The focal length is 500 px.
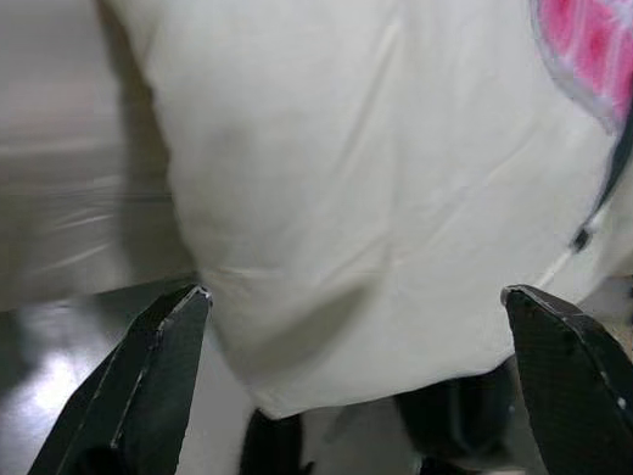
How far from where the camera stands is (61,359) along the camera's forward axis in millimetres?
507

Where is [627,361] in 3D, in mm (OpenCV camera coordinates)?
(49, 19, 76)

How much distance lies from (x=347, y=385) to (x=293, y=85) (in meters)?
0.12

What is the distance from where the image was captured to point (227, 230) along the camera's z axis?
0.14 metres

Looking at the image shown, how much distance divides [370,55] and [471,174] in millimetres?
63

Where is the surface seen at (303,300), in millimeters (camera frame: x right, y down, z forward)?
(-4, 21, 163)

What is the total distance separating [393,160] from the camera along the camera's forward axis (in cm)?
14.2

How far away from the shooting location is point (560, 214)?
0.704ft

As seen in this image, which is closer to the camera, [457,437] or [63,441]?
[63,441]

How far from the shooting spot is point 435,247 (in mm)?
172

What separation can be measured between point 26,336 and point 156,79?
0.48m

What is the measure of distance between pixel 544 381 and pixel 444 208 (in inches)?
3.28

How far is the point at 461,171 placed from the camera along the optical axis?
6.37 inches

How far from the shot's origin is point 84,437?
6.7 centimetres

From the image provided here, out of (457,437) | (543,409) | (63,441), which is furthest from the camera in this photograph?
(457,437)

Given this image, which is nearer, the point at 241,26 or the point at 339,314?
the point at 241,26

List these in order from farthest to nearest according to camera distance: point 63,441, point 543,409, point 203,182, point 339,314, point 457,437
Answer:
point 457,437, point 339,314, point 203,182, point 543,409, point 63,441

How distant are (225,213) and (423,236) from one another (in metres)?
0.07

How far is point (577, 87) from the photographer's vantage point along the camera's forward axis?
0.19 m

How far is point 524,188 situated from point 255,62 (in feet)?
0.40

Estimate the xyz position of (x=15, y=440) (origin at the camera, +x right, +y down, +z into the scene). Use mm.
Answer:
(-292, 196, 477)

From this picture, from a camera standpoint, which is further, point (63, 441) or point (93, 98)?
point (93, 98)

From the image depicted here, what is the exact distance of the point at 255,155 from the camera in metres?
0.12
